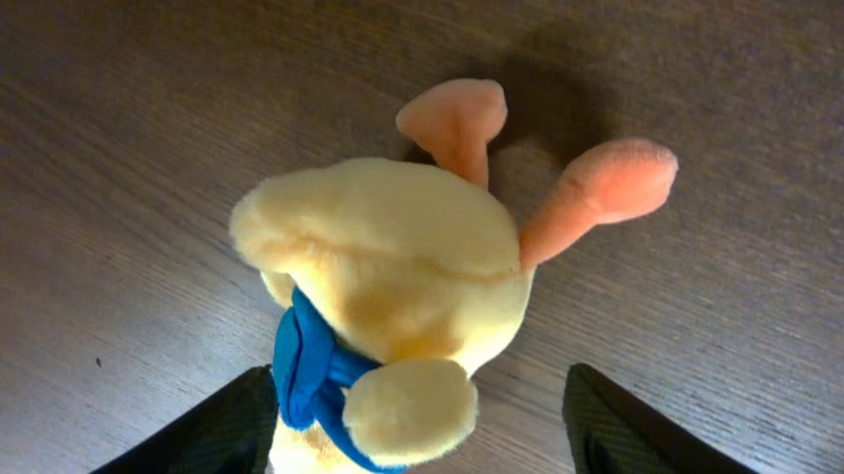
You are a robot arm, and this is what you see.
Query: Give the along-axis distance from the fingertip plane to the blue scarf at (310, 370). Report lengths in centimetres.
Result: 1.3 centimetres.
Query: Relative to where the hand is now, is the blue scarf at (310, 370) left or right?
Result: Left.
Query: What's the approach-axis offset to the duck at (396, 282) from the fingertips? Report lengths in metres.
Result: 0.014 metres.
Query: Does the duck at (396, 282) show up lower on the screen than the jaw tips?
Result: No.
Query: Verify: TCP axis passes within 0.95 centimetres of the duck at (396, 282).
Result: No.
